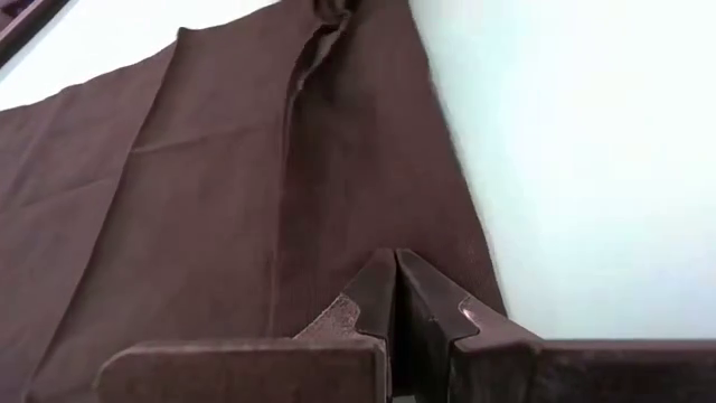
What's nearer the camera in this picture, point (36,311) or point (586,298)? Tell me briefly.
Point (586,298) is in front.
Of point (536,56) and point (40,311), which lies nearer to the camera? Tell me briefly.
Point (536,56), I think.
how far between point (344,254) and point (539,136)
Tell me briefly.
They're about 3.2 inches apart.
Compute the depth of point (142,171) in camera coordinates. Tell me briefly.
Point (142,171) sits about 7.7 inches away.
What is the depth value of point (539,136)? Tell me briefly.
4.9 inches, roughly.
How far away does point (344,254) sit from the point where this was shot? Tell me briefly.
Its depth is about 5.2 inches.
